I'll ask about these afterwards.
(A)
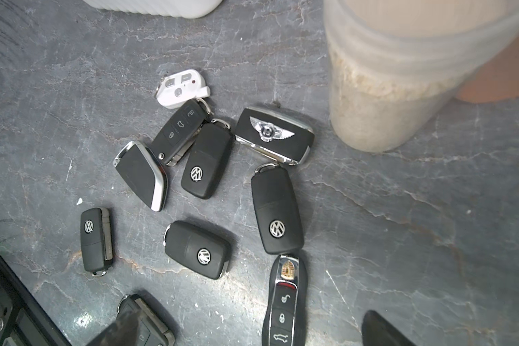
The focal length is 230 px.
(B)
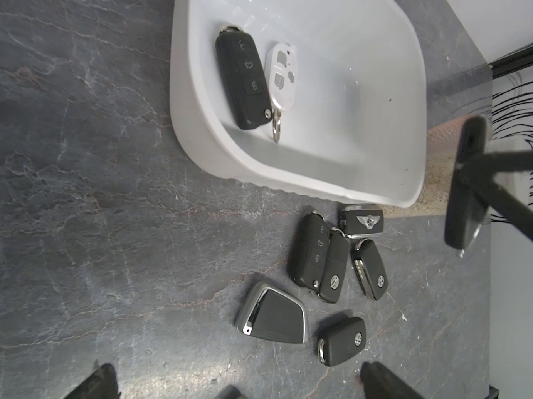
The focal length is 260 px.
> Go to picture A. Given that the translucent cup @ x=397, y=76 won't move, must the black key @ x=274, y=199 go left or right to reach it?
right
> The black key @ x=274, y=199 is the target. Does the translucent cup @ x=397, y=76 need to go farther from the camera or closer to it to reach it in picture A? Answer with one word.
farther
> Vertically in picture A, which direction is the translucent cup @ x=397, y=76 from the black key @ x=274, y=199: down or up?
up
